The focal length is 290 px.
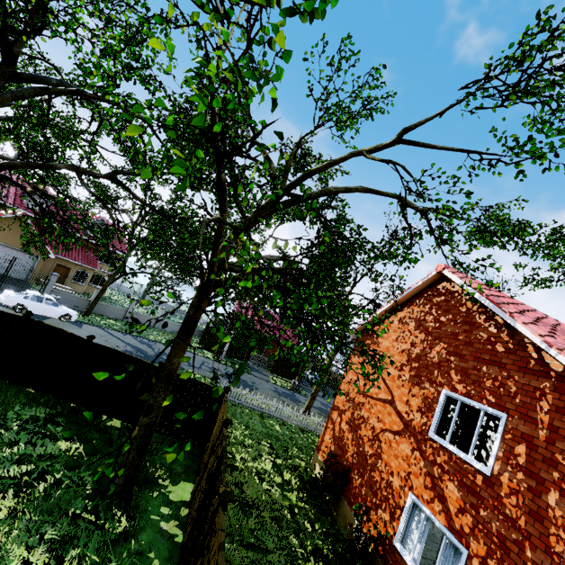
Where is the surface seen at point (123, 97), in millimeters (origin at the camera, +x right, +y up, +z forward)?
(-3893, 4530, 7054)

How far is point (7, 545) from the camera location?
5.32 metres

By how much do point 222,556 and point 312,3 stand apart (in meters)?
6.72

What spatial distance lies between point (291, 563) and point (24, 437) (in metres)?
8.10

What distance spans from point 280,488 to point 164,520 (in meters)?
5.00

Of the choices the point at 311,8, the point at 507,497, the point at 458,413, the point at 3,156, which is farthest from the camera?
the point at 3,156

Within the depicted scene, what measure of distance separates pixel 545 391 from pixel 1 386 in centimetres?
1621

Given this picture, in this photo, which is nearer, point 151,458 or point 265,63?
point 265,63

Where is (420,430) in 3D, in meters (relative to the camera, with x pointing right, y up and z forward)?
(4.15, -4.45, 8.67)

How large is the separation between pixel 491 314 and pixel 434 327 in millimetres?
2077

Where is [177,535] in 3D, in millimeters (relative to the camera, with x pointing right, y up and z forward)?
(-2616, -6316, 7179)

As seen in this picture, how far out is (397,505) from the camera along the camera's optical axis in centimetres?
834

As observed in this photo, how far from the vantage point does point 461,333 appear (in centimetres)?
873

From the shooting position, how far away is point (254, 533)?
815 cm

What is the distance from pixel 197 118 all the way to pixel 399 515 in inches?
416

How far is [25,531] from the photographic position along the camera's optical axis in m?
5.67

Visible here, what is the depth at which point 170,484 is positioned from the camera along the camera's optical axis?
29.4 feet

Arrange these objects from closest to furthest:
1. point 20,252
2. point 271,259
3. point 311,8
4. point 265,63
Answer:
point 311,8, point 265,63, point 271,259, point 20,252

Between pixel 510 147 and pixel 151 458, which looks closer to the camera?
pixel 510 147

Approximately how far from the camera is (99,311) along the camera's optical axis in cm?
2804

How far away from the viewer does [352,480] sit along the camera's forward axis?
10.6m

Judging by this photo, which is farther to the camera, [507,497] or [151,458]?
[151,458]

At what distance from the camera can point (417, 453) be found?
332 inches
